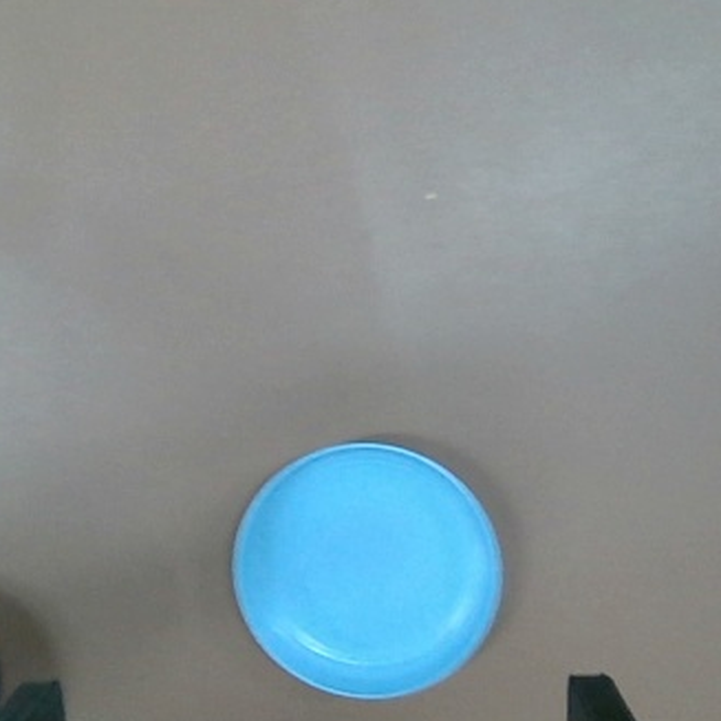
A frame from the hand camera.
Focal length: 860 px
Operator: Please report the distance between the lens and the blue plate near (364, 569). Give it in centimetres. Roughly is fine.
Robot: ~66 cm.
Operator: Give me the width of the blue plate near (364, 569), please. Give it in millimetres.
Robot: ~201 mm.
